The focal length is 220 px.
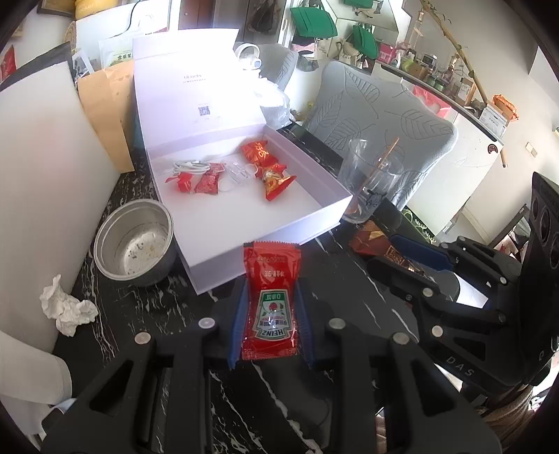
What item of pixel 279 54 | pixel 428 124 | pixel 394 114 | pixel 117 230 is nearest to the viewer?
pixel 117 230

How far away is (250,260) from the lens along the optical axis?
12.0 centimetres

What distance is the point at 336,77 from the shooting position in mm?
515

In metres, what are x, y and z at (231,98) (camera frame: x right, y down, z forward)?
(-0.075, -0.233, 0.344)

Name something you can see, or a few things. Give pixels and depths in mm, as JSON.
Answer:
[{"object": "open white box", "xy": [245, 231], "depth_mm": 278}, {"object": "red Heinz ketchup packet", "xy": [271, 300], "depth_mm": 117}, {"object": "metal bowl", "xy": [135, 241], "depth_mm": 232}]

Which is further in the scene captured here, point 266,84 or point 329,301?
point 266,84

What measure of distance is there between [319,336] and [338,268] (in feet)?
0.670

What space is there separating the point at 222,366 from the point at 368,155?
0.325 metres

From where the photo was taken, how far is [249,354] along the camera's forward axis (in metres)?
0.113

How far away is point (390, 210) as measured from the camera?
0.364m

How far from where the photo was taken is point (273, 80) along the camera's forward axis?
0.601 m

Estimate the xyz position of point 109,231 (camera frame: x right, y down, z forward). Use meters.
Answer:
(-0.185, 0.007, 0.194)

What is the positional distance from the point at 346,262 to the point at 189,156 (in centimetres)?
29.5

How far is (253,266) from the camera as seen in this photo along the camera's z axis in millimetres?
120

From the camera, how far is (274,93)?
398mm

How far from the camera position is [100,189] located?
0.252m

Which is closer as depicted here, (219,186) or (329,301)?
(329,301)

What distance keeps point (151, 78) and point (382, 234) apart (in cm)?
42.9
